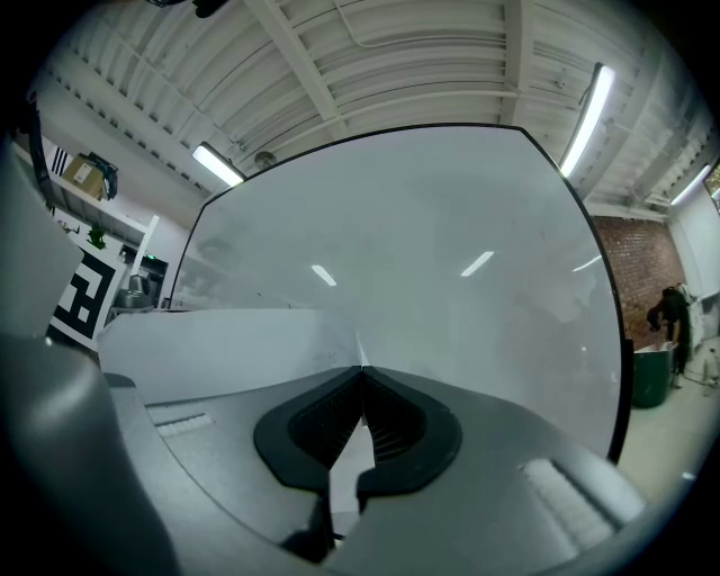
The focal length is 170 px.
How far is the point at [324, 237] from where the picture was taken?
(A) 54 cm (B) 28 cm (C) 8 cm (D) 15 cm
B
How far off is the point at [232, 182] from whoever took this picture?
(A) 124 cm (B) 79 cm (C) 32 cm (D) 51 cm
A
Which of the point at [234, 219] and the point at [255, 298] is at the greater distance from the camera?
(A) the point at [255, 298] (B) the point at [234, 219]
B
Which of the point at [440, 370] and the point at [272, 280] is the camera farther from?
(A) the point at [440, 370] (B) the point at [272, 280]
B
